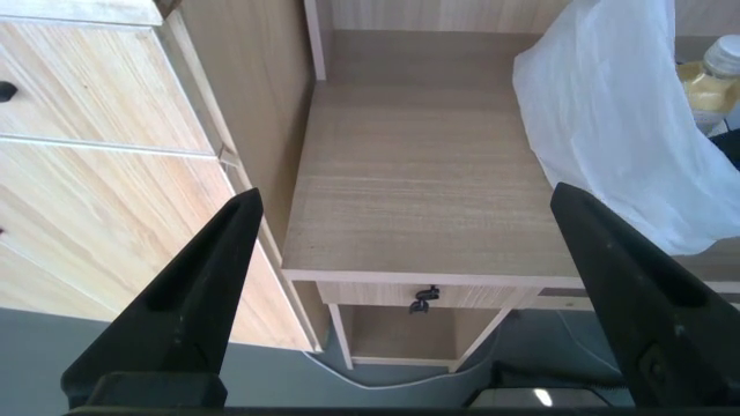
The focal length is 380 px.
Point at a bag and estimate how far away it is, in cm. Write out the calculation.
Position in the image: (601, 117)
Opposite edges: (540, 163), (689, 106)
Size in pixels = sqrt((689 - 540)^2 + (163 - 106)^2) = 160 px
Physical size: about 16.3 cm
Depth = focal length * physical size / size in pixels = 380 * 16.3 / 160 = 38.7 cm
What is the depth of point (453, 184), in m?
0.485
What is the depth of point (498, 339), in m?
1.080
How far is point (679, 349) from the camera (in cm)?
7.5
